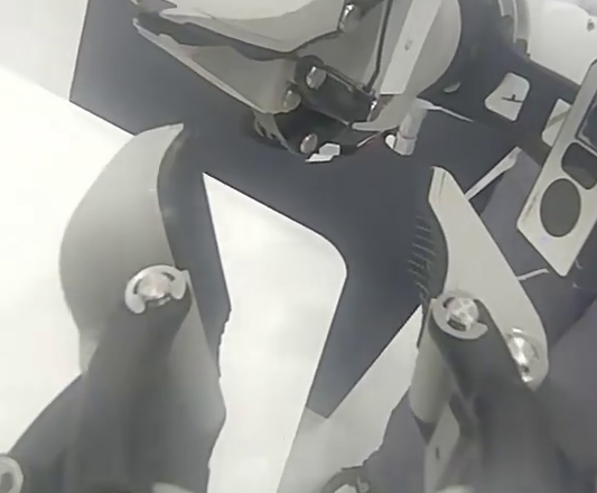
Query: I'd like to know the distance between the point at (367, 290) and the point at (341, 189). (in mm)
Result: 219
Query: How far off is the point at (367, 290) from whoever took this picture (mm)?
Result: 981
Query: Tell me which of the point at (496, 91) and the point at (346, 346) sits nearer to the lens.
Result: point at (496, 91)
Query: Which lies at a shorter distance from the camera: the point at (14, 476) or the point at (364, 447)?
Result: point at (14, 476)
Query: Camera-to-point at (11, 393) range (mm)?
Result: 376
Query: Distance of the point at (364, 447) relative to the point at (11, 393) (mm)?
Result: 986
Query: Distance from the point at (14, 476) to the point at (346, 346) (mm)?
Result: 1045
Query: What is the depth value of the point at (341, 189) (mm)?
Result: 855
